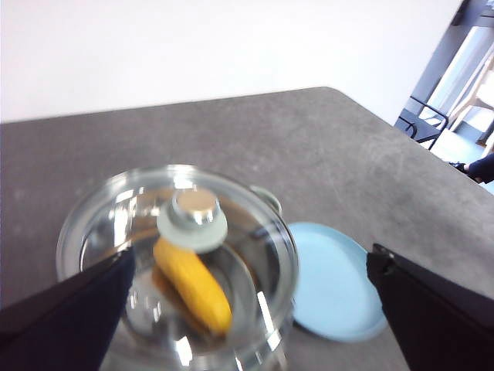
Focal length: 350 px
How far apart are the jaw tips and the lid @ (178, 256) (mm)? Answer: 296 mm.
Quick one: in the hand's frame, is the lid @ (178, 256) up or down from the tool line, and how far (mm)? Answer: Down: 149 mm.
